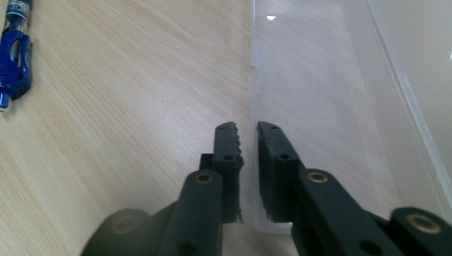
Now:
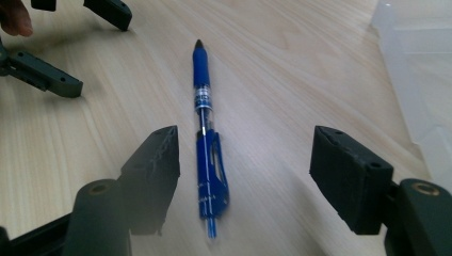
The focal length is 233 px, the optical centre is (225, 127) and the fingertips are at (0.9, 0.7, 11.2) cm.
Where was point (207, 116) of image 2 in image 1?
[17, 23]
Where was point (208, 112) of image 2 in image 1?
[20, 20]
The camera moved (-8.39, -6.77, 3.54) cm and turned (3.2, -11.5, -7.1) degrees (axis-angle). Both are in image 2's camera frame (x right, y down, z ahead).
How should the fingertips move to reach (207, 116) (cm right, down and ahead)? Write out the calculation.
Match in image 1: (17, 23)
Lens distortion: small
Corrected for the turn = (17, 23) rotated by (-3.2, 11.5, 7.1) degrees = (103, 32)
Disparity in x = 103 − 207 = -104 px
Pixels from centre = 103 − 225 = -122 px
Depth = (focal length × move right − pixels from centre × move ahead) ÷ disparity = (233 × (-8.39) − (-122) × 3.54) ÷ (-104) = (-1954.87 − (-431.88)) ÷ (-104) = -1522.99 ÷ (-104) = 14.6 cm
Right of the camera = (x − centre x) × depth ÷ focal length = (207 − 225) × 14.6 ÷ 233 = -1.1 cm
Down from the camera = (y − centre y) × depth ÷ focal length = (116 − 127) × 14.6 ÷ 233 = -0.7 cm
From the fingertips = (right, down, depth) − fingertips = (-1.1, -0.7, 14.6) − (0.9, 0.7, 11.2) = (-2.0, -1.4, 3.4) cm
Is that point where the fingertips would close? no
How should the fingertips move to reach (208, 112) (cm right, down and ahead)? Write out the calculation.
Match in image 1: (20, 20)
Lens distortion: small
Corrected for the turn = (20, 20) rotated by (-3.2, 11.5, 7.1) degrees = (106, 30)
Disparity in x = 106 − 208 = -102 px
Pixels from centre = 106 − 225 = -119 px
Depth = (focal length × move right − pixels from centre × move ahead) ÷ disparity = (233 × (-8.39) − (-119) × 3.54) ÷ (-102) = (-1954.87 − (-421.26)) ÷ (-102) = -1533.61 ÷ (-102) = 15.0 cm
Right of the camera = (x − centre x) × depth ÷ focal length = (208 − 225) × 15.0 ÷ 233 = -1.1 cm
Down from the camera = (y − centre y) × depth ÷ focal length = (112 − 127) × 15.0 ÷ 233 = -1.0 cm
From the fingertips = (right, down, depth) − fingertips = (-1.1, -1.0, 15.0) − (0.9, 0.7, 11.2) = (-2.0, -1.7, 3.8) cm
Is that point where the fingertips would close? no
